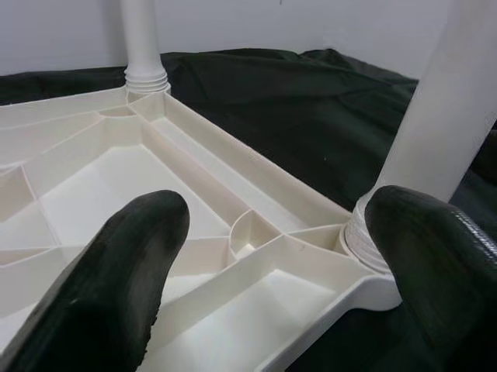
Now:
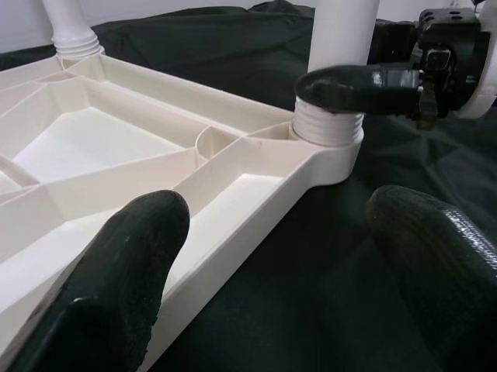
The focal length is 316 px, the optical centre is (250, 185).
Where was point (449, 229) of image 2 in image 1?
on the gripper
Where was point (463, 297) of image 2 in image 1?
on the gripper
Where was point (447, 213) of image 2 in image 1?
on the gripper
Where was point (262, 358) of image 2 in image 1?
out of view
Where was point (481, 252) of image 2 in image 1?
on the gripper
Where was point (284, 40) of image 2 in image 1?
[336, 92]
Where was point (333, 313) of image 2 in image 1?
out of view
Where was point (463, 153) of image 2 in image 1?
out of view
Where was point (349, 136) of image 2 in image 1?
moved
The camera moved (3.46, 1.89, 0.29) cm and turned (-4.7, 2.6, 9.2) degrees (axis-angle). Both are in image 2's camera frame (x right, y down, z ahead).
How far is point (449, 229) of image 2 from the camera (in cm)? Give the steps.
Same point in image 1: it moves with the camera, so can't triangulate
Depth: about 6.8 cm
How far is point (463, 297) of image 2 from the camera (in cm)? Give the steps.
Same point in image 1: it moves with the camera, so can't triangulate
Depth: about 6.1 cm
